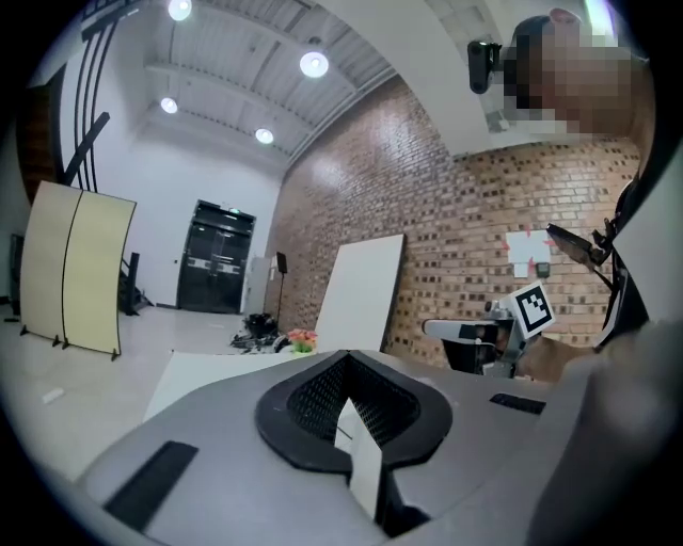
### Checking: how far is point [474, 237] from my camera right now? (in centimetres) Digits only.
100.0

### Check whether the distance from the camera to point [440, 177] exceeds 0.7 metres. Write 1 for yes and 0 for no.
1

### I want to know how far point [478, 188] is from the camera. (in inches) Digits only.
38.9

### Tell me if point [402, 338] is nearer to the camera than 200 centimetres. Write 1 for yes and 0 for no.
1

